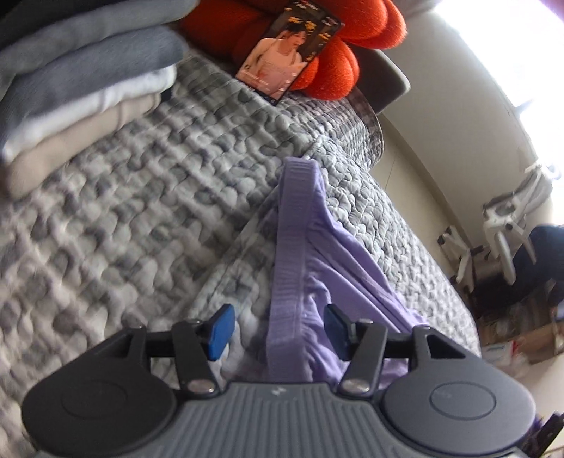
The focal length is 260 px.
Can you tell how far pixel x=182, y=67 is from the camera?
=> 22.2 cm
does pixel x=306, y=178 exceed 35 cm in distance from the camera
=> no
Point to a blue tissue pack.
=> I can't answer that: there isn't a blue tissue pack in the photo.
